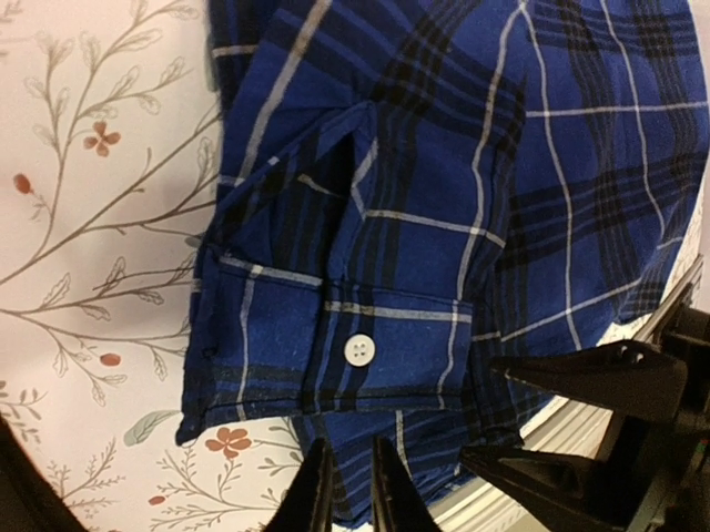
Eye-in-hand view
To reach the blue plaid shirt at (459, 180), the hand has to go right.
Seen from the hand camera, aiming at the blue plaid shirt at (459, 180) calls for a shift up.
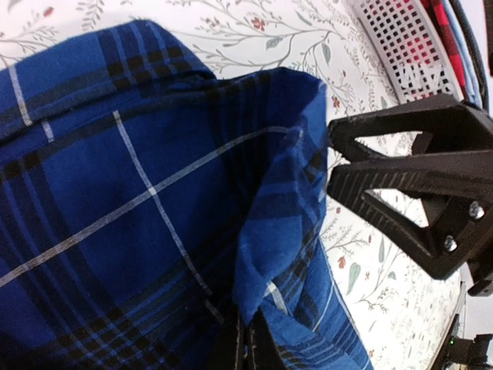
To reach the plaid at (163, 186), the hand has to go left.
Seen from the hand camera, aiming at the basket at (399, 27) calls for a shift up.
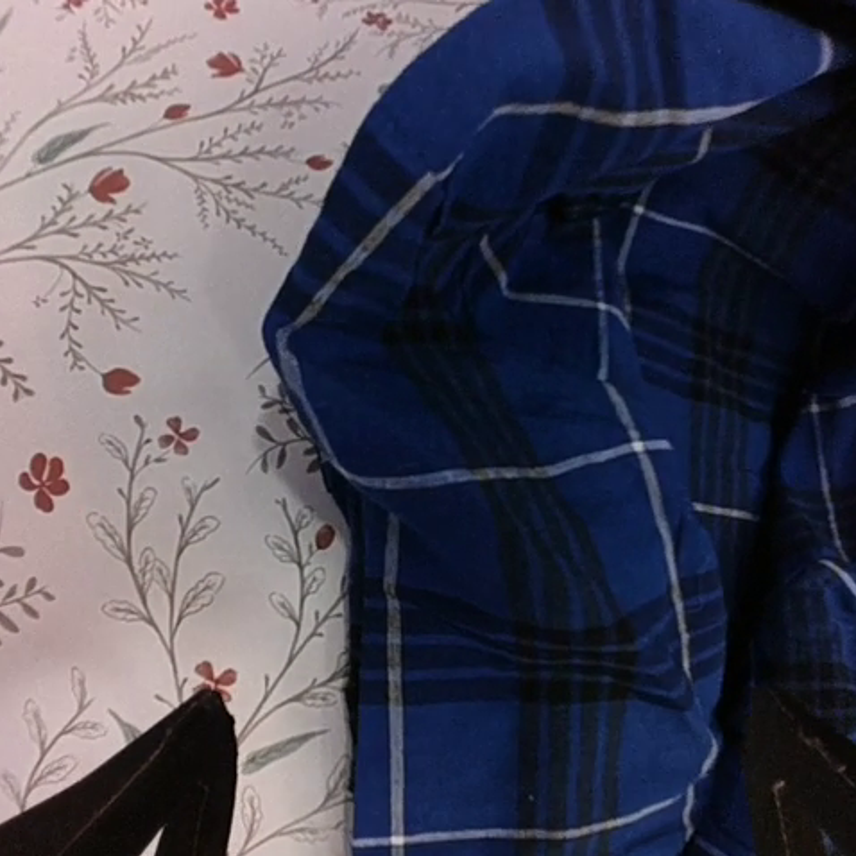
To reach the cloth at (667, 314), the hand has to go right.
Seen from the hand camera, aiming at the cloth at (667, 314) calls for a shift up.
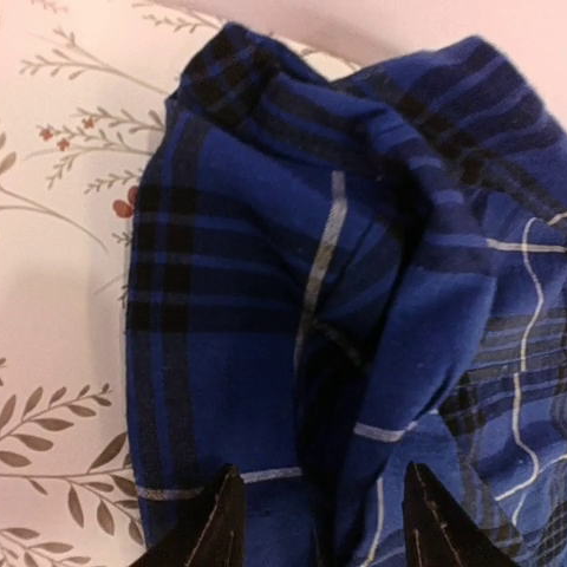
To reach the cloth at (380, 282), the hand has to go right.
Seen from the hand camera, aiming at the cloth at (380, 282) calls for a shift up.
